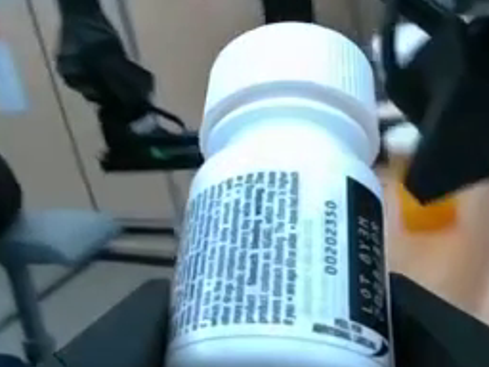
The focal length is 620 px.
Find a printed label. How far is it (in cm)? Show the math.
Position in the image: (276, 260)
Edges: (180, 252), (382, 266)
Size in pixels = √((382 - 180)² + (266 - 252)²) = 202 px
True size ≈ 3.1 cm
Distance from the camera = focal length × true size / size in pixels = 620 × 3.1 / 202 = 9.5 cm
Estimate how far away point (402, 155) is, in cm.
41.3
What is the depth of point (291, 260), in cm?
8.8
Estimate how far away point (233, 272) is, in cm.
8.9
